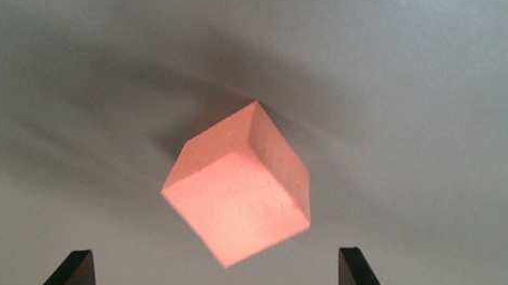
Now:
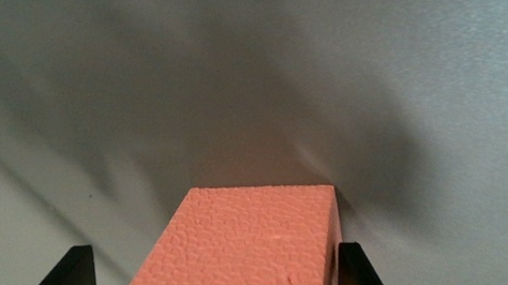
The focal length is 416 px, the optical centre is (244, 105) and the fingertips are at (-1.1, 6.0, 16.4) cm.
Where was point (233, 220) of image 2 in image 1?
[208, 143]
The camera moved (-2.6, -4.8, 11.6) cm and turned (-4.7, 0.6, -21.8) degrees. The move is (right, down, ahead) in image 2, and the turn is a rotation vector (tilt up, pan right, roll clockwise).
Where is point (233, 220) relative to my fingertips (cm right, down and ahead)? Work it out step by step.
Same point in image 1: (208, 143)
Lens distortion: small
Corrected for the turn = (208, 143) rotated by (4.7, -0.6, 21.8) degrees = (199, 93)
Shift in y = 93 - 220 = -127 px
Pixels from centre = 93 - 105 = -12 px
Depth = (focal length * move down - pixels from centre * move ahead) / shift = (416 * (-4.8) - (-12) * 11.6) / (-127) = (-1996.8 - (-139.2)) / (-127) = -1857.6 / (-127) = 14.6 cm
Right of the camera = (x - centre x) * depth / focal length = (233 - 244) * 14.6 / 416 = -0.4 cm
Down from the camera = (y - centre y) * depth / focal length = (220 - 105) * 14.6 / 416 = 4.0 cm
From the fingertips = (right, down, depth) - fingertips = (-0.4, 4.0, 14.6) - (-1.1, 6.0, 16.4) = (0.7, -2.0, -1.8) cm
Would the fingertips close on that exact spot? no
